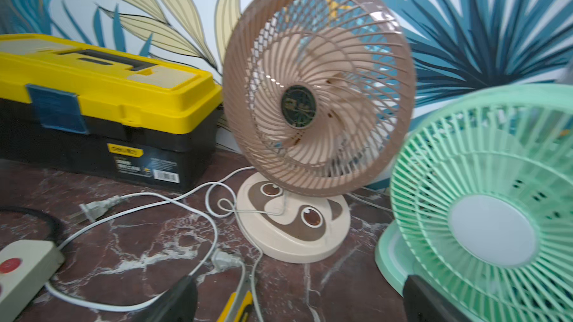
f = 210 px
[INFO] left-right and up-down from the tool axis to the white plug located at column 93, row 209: Left 30.7 cm, then down 10.9 cm
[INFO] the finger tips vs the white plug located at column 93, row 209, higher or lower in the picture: Lower
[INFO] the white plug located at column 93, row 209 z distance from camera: 31.5 cm
